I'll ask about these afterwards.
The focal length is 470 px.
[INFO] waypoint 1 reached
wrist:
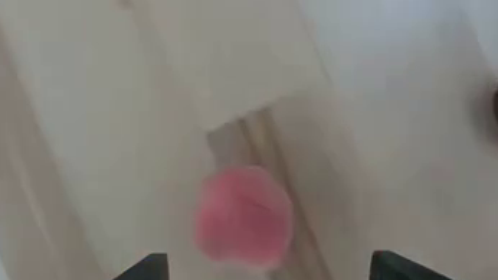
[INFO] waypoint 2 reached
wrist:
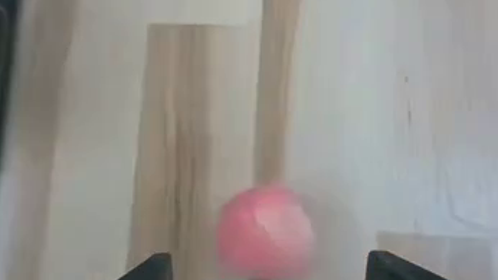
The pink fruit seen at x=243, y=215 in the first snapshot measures 3.0 cm across.
